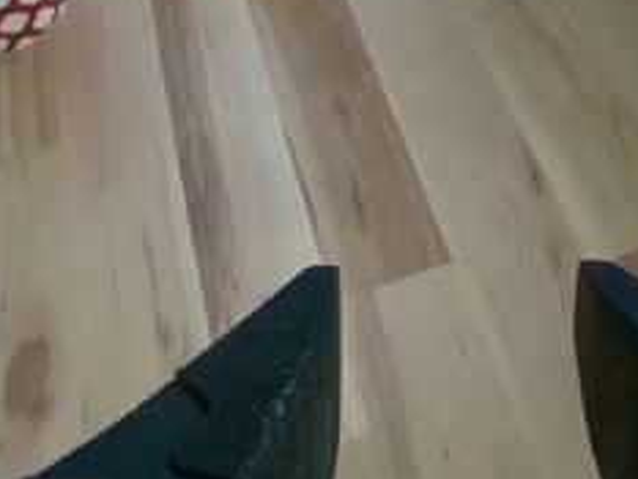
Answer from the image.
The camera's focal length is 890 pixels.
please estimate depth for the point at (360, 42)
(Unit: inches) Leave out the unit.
14.9

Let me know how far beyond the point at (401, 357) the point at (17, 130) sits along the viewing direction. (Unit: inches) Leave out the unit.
3.7

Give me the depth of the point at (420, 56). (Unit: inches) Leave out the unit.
14.5

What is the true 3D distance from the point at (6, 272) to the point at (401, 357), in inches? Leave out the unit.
6.2

